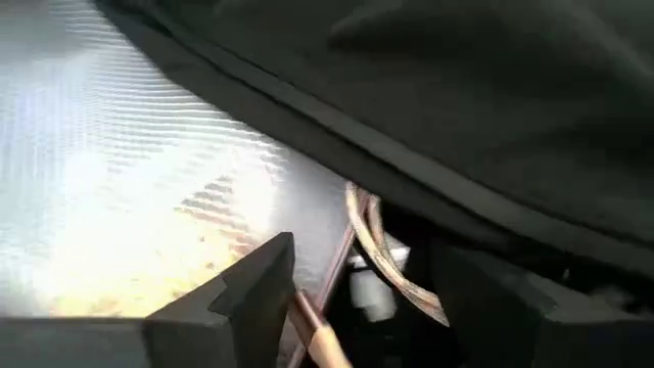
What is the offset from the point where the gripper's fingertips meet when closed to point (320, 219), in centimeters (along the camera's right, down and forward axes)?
(-1.3, -0.7, 0.5)

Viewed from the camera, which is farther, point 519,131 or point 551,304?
point 519,131

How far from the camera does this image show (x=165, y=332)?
0.123ft

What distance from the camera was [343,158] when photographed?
0.342 ft

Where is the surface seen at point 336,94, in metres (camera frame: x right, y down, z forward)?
(0.003, -0.030, 0.108)

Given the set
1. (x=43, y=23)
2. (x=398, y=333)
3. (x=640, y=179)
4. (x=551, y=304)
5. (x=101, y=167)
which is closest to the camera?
(x=551, y=304)

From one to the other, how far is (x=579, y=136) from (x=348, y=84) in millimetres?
67

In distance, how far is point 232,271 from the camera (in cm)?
7.5

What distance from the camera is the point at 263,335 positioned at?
7.3 cm

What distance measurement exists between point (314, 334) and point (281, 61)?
9.0 cm

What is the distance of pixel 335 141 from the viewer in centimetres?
10.6

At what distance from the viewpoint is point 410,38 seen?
0.325ft

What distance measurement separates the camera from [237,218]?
0.119 metres

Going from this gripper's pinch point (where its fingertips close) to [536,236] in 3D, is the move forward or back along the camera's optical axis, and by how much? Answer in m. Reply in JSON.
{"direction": "back", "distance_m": 0.031}

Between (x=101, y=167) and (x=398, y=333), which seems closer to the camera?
(x=398, y=333)

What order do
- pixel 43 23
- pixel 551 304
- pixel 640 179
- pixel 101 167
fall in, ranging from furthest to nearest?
pixel 43 23, pixel 101 167, pixel 640 179, pixel 551 304

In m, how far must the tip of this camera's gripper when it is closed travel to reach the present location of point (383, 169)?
0.027

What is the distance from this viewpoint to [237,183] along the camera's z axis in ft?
0.400

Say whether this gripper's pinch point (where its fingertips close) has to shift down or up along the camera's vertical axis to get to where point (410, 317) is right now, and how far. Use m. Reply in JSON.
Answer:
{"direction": "down", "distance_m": 0.021}

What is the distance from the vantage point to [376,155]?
0.098 m

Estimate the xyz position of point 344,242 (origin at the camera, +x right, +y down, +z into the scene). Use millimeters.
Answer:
(5, 18, 107)

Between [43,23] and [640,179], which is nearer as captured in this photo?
[640,179]

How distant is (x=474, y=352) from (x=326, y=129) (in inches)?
2.93

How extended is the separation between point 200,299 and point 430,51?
0.296 feet

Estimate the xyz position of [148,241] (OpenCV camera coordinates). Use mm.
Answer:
(-66, 20, 120)

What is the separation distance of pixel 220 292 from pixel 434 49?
0.288 feet
